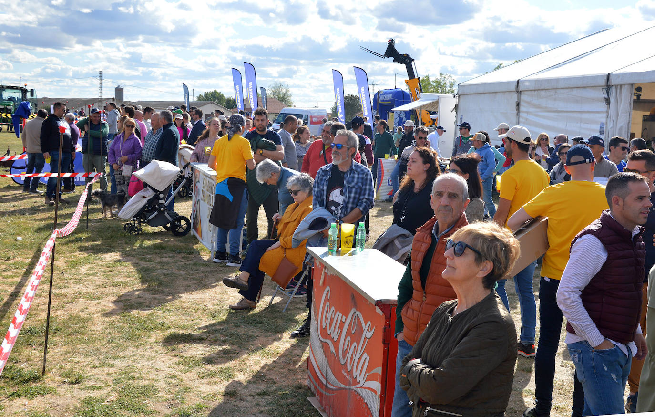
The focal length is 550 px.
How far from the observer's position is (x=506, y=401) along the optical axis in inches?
86.6

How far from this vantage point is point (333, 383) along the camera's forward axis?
152 inches

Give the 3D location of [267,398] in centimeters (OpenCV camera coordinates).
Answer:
(-47, 149, 430)

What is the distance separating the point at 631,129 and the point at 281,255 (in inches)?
426

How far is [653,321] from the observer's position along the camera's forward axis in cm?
256

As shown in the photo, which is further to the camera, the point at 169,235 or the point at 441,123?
the point at 441,123

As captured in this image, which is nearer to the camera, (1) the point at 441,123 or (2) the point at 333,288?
(2) the point at 333,288

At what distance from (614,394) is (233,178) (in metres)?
5.78

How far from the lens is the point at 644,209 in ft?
9.23

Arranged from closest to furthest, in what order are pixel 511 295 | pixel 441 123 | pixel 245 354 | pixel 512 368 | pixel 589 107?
pixel 512 368, pixel 245 354, pixel 511 295, pixel 589 107, pixel 441 123

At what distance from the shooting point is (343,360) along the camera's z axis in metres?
3.69

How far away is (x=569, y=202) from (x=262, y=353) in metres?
3.01

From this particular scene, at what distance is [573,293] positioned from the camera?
2.83m

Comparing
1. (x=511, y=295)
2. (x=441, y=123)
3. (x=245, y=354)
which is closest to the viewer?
(x=245, y=354)

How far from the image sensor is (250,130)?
27.8 ft

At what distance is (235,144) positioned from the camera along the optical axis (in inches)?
299

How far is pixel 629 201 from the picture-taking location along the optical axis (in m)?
2.81

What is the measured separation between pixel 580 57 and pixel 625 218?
12097 millimetres

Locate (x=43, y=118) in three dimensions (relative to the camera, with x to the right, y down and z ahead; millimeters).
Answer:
(-6964, -2212, 13414)

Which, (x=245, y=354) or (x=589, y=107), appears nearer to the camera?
(x=245, y=354)

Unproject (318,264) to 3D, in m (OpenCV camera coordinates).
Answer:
(-0.07, 0.45, 4.39)

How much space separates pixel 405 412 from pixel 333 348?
3.48 ft

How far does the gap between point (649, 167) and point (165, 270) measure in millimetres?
6085
